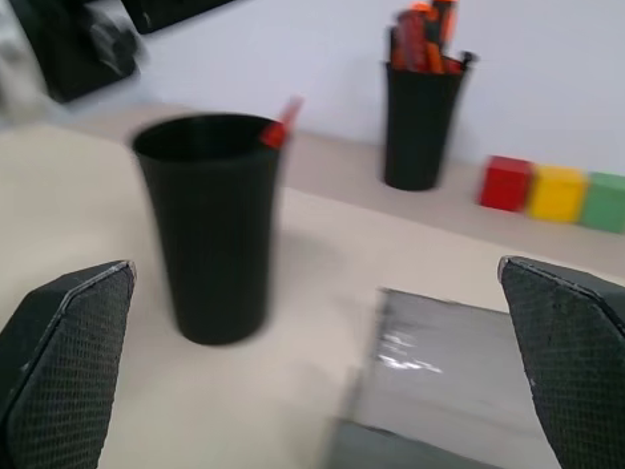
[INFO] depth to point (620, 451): 7 cm
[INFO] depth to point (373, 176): 56 cm
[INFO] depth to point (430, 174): 52 cm
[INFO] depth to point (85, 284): 8 cm
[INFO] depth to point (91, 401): 7 cm
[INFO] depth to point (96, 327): 8 cm
